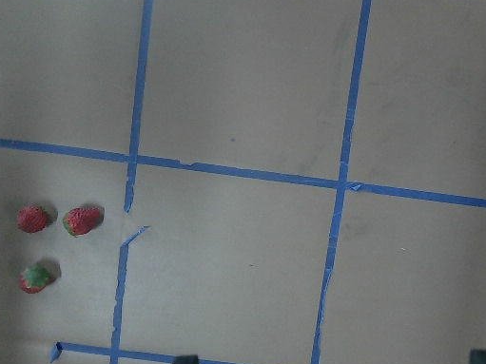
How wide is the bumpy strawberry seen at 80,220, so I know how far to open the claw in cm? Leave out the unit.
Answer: 2.9
